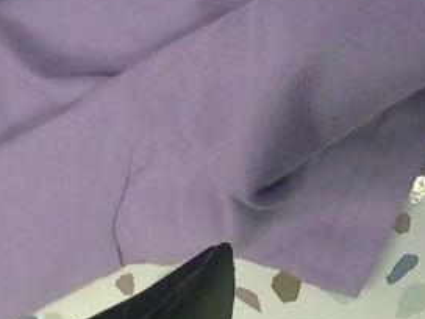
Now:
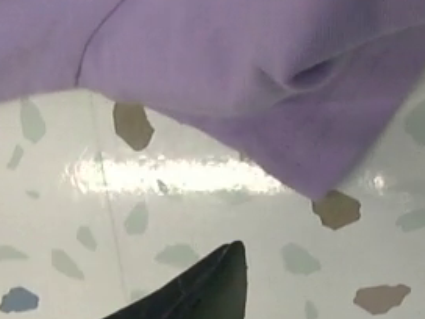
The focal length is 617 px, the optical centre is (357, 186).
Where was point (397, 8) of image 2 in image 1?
moved
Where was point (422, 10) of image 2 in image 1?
moved
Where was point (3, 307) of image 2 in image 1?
out of view
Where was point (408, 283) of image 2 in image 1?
out of view
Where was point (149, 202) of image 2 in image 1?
out of view
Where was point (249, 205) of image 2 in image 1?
out of view
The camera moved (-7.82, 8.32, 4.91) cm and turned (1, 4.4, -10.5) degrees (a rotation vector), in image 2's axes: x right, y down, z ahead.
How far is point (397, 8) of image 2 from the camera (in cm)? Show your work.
Same point in image 1: it moved, so can't triangulate
Depth ≈ 11.5 cm
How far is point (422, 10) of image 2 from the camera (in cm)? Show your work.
Same point in image 1: it moved, so can't triangulate
Depth ≈ 11.4 cm
